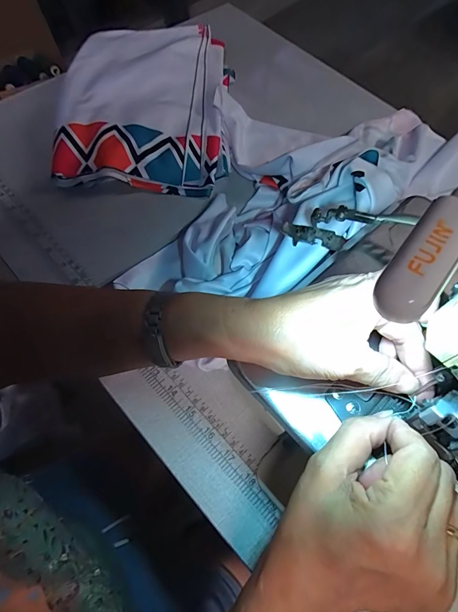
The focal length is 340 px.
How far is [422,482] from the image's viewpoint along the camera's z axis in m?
0.149

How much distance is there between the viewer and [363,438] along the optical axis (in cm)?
18.3

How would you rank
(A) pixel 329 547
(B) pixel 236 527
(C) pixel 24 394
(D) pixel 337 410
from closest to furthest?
(A) pixel 329 547 → (D) pixel 337 410 → (B) pixel 236 527 → (C) pixel 24 394

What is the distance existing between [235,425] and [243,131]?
1.193 feet

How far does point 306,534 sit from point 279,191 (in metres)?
0.343

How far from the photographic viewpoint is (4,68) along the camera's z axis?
1.151 m

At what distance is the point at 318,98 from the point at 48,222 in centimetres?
53.1

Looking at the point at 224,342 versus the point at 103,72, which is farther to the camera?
the point at 103,72

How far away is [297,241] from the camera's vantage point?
0.964 ft

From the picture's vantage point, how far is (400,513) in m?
0.141

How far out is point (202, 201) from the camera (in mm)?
414

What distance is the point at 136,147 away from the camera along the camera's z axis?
39.4cm

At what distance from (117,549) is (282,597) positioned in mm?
311

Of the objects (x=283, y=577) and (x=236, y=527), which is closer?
(x=283, y=577)

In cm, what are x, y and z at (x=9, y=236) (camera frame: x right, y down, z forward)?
(-23.5, -7.6, 39.0)

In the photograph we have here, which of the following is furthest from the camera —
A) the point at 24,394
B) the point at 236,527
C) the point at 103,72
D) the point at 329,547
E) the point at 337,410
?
the point at 24,394

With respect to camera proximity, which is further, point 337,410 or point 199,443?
point 199,443

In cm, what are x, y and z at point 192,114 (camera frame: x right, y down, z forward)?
(-4.3, -23.9, 43.7)

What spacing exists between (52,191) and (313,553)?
43.3 centimetres

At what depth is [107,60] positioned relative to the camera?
463mm

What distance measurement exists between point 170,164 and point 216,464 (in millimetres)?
328

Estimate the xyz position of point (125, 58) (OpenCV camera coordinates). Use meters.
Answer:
(-0.132, -0.323, 0.463)

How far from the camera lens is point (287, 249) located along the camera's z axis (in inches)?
11.70
